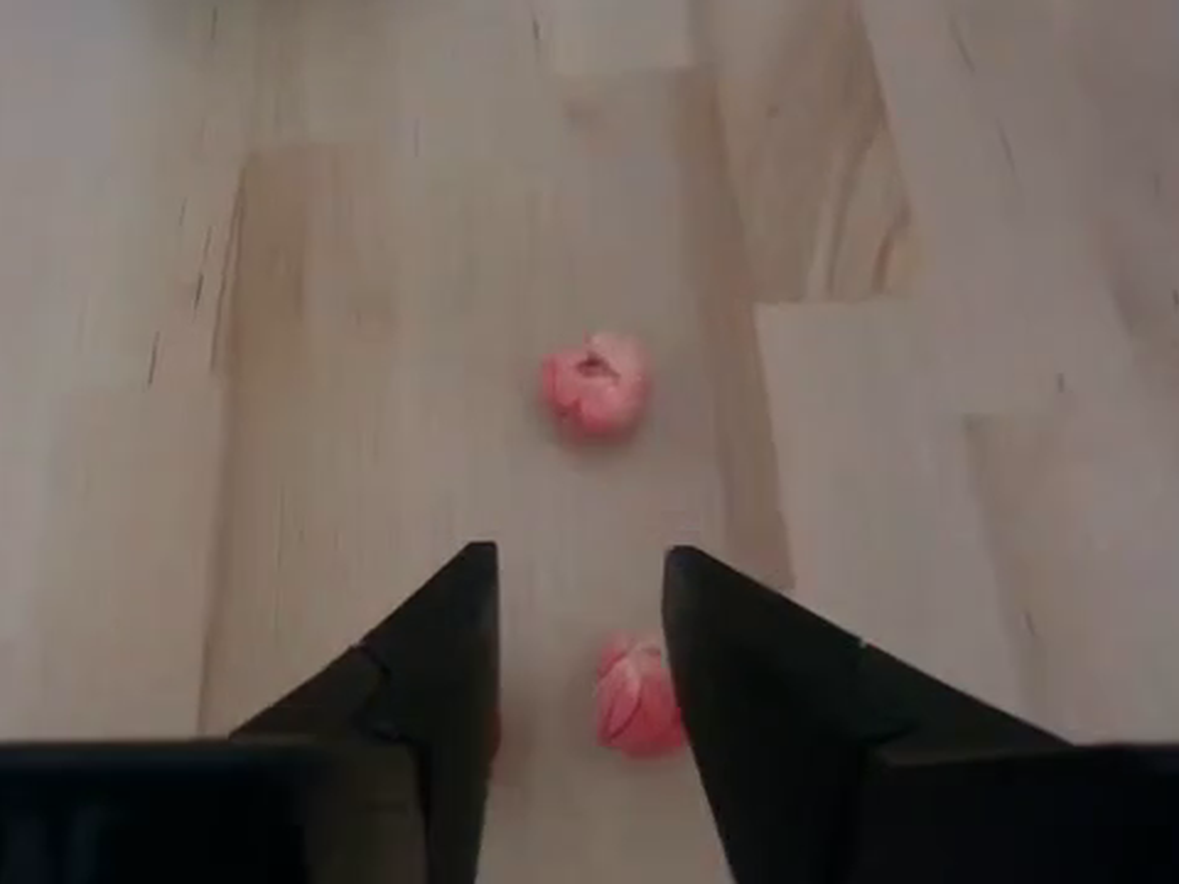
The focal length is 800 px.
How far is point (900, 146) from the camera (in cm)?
22.4
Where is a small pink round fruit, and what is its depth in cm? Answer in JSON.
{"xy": [598, 372], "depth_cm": 18.6}
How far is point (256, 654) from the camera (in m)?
0.19
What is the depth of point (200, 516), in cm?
19.8
